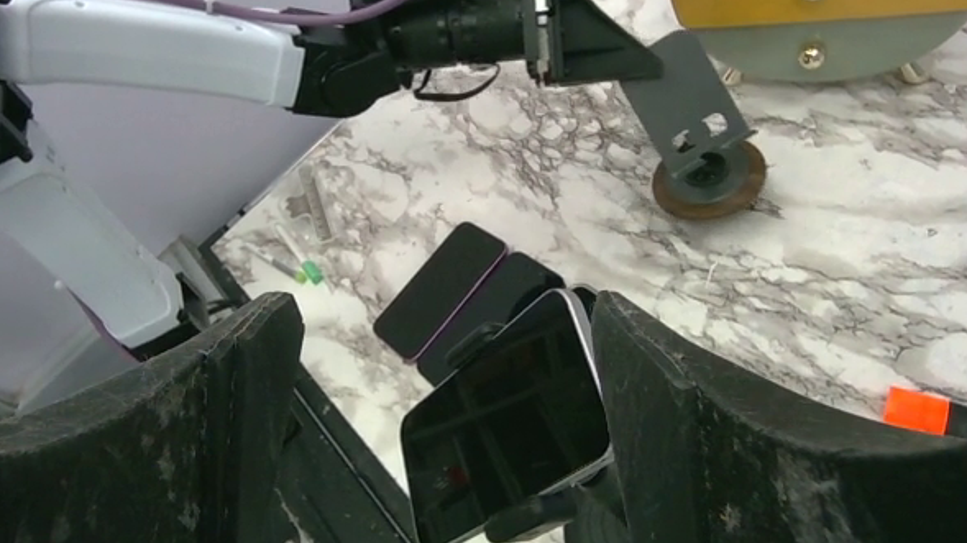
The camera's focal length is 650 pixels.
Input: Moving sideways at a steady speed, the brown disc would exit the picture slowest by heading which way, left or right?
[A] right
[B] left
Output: [B] left
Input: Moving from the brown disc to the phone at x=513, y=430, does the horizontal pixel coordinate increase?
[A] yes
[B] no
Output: [B] no
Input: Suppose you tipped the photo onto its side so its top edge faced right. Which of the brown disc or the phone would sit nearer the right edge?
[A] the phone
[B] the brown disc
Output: [B] the brown disc
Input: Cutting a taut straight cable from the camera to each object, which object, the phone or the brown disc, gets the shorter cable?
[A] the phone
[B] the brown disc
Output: [A] the phone
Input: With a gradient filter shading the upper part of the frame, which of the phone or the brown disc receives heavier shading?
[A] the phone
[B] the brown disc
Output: [B] the brown disc
